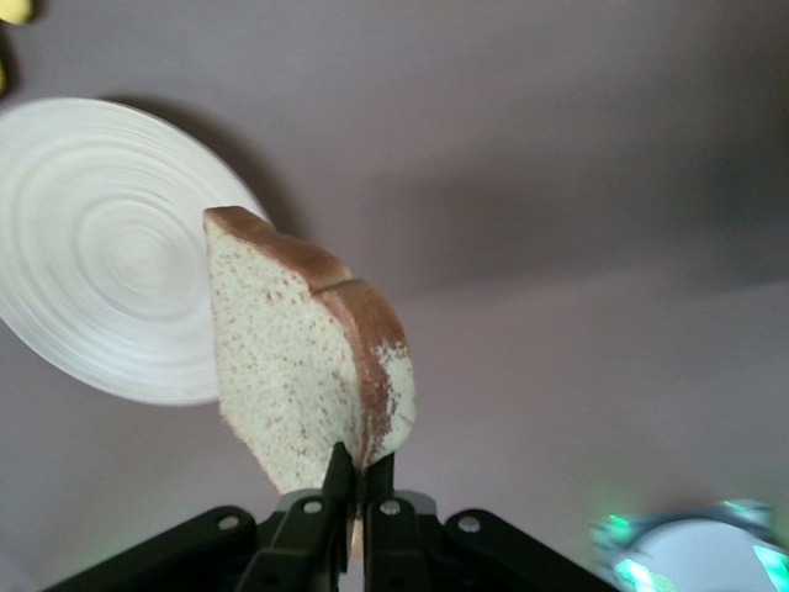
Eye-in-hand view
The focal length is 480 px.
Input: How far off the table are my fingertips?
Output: The tips are 11.7 in up.
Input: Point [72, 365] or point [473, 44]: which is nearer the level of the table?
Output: Point [473, 44] is lower.
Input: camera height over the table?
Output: The camera is at 16.3 in.
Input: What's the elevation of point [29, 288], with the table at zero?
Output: Its height is 1.1 in.
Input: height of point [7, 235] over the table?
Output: Its height is 1.2 in.
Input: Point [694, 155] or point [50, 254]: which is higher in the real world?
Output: Point [50, 254] is higher.
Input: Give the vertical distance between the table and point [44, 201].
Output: It's 1.0 in up.
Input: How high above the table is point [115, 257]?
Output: It's 0.6 in up.
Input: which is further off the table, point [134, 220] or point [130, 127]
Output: Point [130, 127] is higher.
